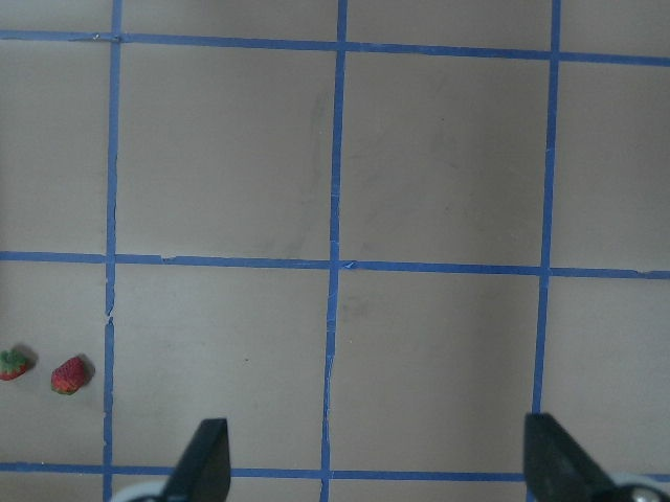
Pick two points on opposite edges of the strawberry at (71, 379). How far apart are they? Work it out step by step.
Physical size ≈ 2.9 cm
Edge pixels: (61, 366), (78, 389)
Size in the image = sqrt((78 - 61)^2 + (389 - 366)^2) = 29 px
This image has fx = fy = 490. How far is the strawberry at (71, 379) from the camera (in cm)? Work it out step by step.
Depth = focal length * physical size / size in the image = 490 * 2.9 / 29 = 49.0 cm
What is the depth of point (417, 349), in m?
0.538
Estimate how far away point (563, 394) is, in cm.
54.4
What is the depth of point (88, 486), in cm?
53.1
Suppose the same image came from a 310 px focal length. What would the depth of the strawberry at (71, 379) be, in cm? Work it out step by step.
Depth = focal length * physical size / size in the image = 310 * 2.9 / 29 = 31.0 cm
